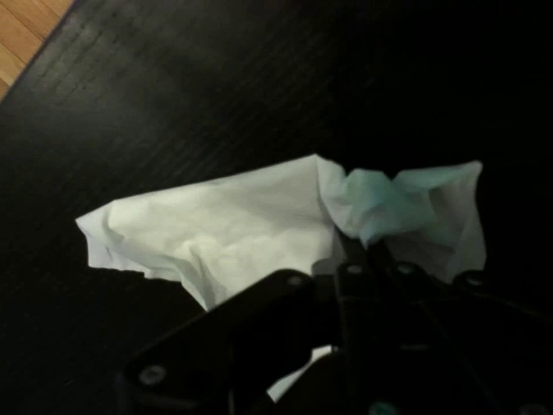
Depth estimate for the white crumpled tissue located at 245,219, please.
176 mm.
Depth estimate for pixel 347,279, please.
121 mm.
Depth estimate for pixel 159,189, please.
182 mm.
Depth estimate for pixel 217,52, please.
161 mm.
